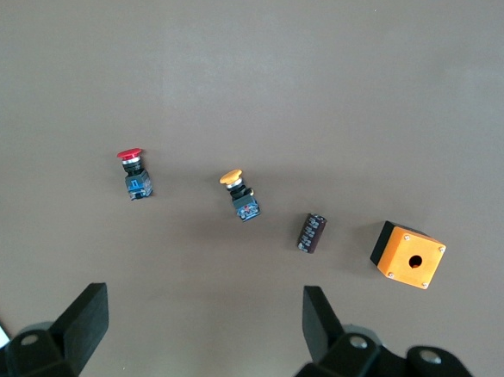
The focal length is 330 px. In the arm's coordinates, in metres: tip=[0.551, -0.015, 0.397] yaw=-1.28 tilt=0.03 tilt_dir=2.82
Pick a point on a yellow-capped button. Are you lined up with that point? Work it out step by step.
Yellow-capped button: at (231, 177)
Going straight down, the gripper lands at: (225, 176)
Offset right in the image ≈ 0.009 m
Offset up in the image ≈ 0.000 m
Image right, in the arm's axes = (cos(yaw), sin(yaw)) = (cos(-1.28), sin(-1.28)) = (0.287, -0.958)
Image up, in the arm's axes = (-sin(yaw), cos(yaw)) = (0.958, 0.287)
Move = offset right * image right + offset up * image up = 0.009 * (0.287, -0.958) + 0.000 * (0.958, 0.287) = (0.003, -0.009) m
Goal = tip + move = (0.551, -0.015) + (0.003, -0.009) = (0.554, -0.024) m
Distance to move = sqrt(0.003^2 + (-0.009)^2) = 0.009 m
Lined up (within 0.02 m)? 0.009 < 0.02, so yes
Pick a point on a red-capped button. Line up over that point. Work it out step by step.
Red-capped button: at (133, 153)
Going straight down, the gripper lands at: (225, 176)
Offset right in the image ≈ -0.142 m
Offset up in the image ≈ 0.041 m
Image right, in the arm's axes = (cos(yaw), sin(yaw)) = (cos(-1.28), sin(-1.28)) = (0.287, -0.958)
Image up, in the arm's axes = (-sin(yaw), cos(yaw)) = (0.958, 0.287)
Move = offset right * image right + offset up * image up = -0.142 * (0.287, -0.958) + 0.041 * (0.958, 0.287) = (-0.001, 0.148) m
Goal = tip + move = (0.551, -0.015) + (-0.001, 0.148) = (0.550, 0.133) m
Distance to move = sqrt((-0.001)^2 + 0.148^2) = 0.148 m
Lined up before moving (within 0.02 m)? 0.148 >= 0.02, so no
